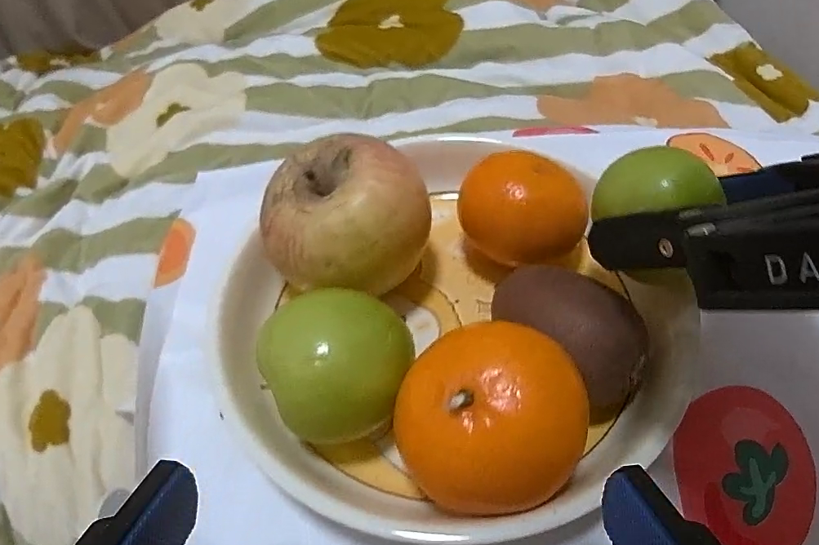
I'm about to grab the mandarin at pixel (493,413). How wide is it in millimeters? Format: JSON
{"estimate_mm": 59}

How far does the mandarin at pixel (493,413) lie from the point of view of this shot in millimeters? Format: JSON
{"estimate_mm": 133}

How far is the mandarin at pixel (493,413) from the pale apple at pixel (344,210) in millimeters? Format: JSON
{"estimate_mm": 92}

